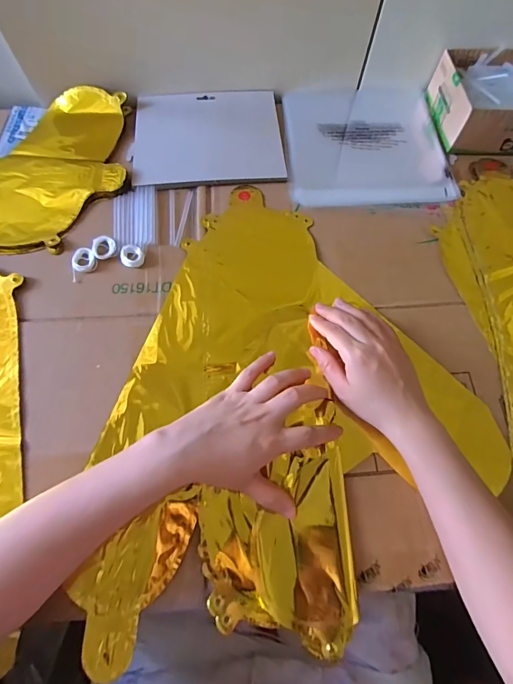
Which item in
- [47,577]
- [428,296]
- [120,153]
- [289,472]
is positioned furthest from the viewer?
[120,153]

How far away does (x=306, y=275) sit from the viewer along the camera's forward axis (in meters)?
0.442

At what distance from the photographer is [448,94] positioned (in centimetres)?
47.9

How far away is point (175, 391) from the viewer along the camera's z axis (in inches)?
15.68

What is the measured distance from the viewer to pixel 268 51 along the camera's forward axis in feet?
1.866

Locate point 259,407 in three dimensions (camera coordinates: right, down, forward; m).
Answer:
(0.003, 0.053, 0.363)

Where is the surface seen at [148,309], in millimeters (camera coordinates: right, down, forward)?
(-115, -40, 427)

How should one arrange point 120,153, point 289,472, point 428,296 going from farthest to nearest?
1. point 120,153
2. point 428,296
3. point 289,472

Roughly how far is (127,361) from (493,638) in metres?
0.370

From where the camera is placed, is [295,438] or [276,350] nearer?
[295,438]

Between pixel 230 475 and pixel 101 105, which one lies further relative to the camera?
pixel 101 105

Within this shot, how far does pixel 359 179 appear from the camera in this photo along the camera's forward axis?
486 mm

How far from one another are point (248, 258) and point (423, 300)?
20.0 centimetres

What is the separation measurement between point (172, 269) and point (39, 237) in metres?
0.158

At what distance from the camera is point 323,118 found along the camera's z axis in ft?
1.677

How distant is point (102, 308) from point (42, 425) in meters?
0.125

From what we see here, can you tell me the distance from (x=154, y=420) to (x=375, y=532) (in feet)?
0.725

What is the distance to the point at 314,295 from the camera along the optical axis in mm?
434

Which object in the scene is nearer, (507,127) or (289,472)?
(289,472)

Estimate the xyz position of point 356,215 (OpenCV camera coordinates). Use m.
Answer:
(0.126, -0.164, 0.477)

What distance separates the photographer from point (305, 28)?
551 mm

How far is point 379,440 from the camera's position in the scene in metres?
0.395

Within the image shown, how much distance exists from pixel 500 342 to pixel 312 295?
20.3 centimetres
